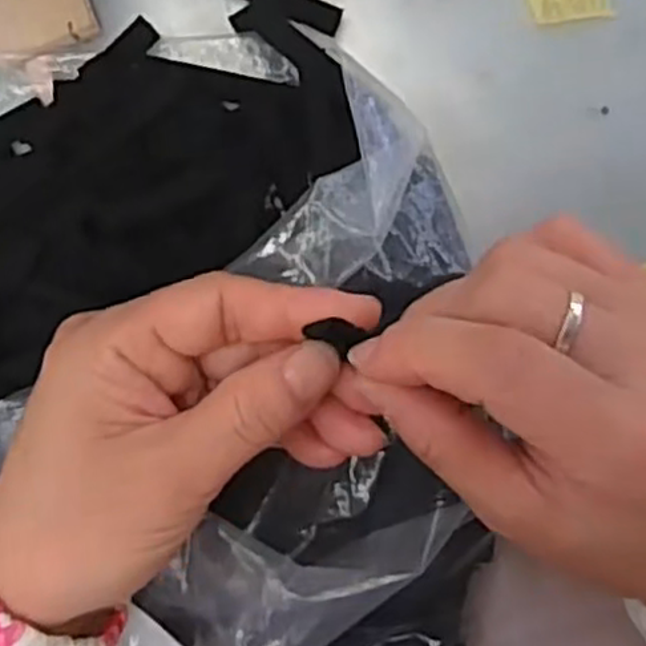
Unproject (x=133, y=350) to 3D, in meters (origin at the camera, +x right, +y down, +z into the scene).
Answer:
(-0.047, 0.007, 0.214)

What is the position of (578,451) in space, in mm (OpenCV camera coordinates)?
(54, 27, 188)

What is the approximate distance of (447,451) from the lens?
0.21 m

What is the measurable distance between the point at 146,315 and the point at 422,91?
12.6cm

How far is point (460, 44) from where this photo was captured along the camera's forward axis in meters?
0.28

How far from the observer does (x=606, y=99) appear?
11.02 inches

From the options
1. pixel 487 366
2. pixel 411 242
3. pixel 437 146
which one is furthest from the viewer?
pixel 437 146

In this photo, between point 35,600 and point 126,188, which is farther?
point 126,188

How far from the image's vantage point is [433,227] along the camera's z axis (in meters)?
0.26

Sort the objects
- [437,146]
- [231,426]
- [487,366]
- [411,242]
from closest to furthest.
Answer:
[487,366] → [231,426] → [411,242] → [437,146]

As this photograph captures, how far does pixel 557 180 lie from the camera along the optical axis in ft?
0.94

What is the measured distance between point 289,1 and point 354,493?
0.16 meters

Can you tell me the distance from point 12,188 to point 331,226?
0.11m

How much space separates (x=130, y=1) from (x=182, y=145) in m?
0.06

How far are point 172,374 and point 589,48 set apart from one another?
0.554ft

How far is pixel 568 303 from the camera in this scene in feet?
0.65

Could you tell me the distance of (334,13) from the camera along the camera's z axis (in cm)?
27.8

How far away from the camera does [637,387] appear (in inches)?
7.51

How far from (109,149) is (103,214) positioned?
2.1 centimetres

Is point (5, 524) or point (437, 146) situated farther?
point (437, 146)

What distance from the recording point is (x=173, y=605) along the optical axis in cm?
25.9

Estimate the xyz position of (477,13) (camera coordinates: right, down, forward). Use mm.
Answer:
(50, -100, 280)
